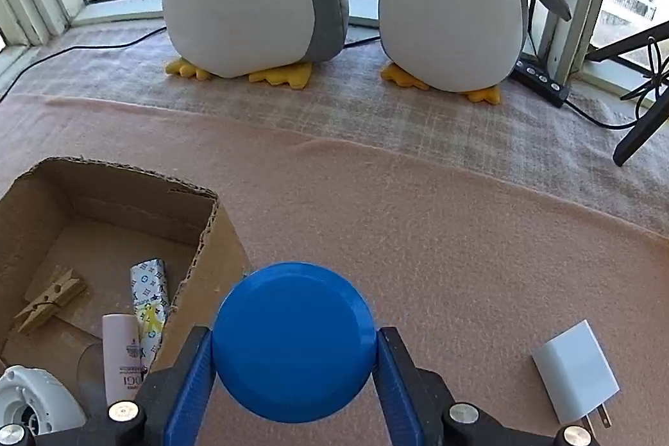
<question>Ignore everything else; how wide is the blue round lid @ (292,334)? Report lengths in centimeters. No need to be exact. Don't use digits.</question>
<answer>four centimetres</answer>
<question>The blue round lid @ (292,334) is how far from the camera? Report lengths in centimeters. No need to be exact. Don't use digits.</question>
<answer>ten centimetres</answer>
